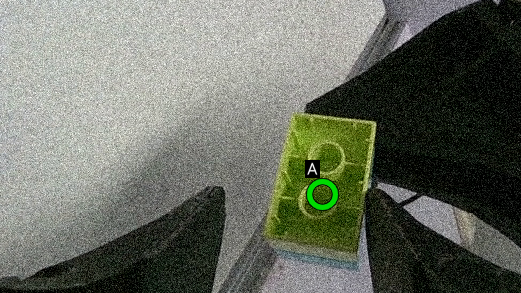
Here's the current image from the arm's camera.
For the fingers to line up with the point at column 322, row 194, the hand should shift 1.0 cm to the right.
